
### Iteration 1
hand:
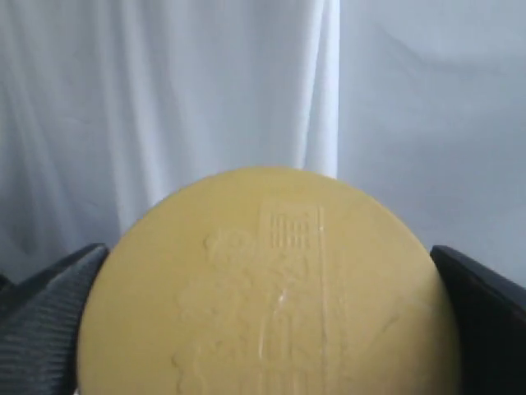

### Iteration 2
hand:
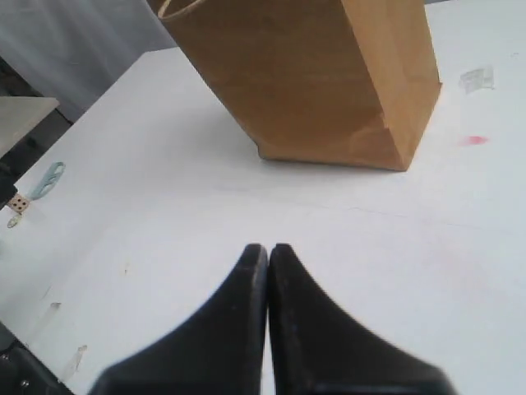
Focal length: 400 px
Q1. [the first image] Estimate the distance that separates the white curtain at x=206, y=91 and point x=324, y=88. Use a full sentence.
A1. The white curtain at x=206, y=91 and point x=324, y=88 sit about 0.230 m from each other.

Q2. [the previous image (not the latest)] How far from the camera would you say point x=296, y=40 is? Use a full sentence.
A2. The photo places point x=296, y=40 at a depth of 0.605 m.

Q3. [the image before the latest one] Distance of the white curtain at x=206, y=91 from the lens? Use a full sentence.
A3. The white curtain at x=206, y=91 has a depth from the camera of 0.742 m.

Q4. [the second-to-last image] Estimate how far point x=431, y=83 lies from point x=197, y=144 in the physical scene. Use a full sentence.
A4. From point x=197, y=144 to point x=431, y=83 it is 0.440 m.

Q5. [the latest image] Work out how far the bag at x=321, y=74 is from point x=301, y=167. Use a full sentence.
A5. The distance of the bag at x=321, y=74 from point x=301, y=167 is about 0.167 m.

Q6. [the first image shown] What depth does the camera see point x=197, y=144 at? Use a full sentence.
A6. Looking through the camera, point x=197, y=144 is about 0.807 m away.

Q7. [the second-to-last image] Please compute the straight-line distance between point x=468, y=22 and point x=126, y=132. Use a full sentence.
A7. The actual distance between point x=468, y=22 and point x=126, y=132 is close to 0.714 m.

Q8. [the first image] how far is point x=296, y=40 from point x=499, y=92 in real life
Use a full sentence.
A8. Point x=499, y=92 and point x=296, y=40 sit about 0.283 m from each other.

